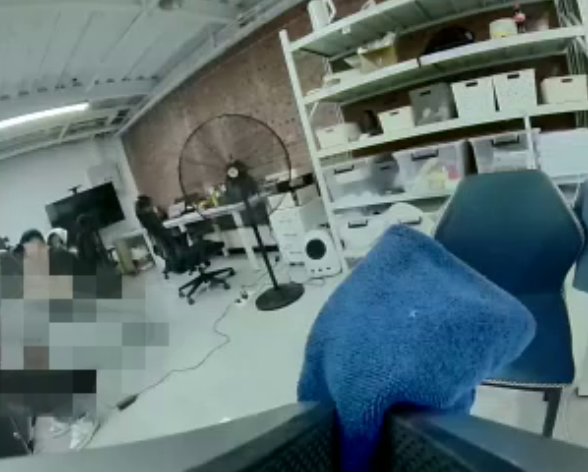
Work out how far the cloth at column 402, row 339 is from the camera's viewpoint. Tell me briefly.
Around 0.098 m.
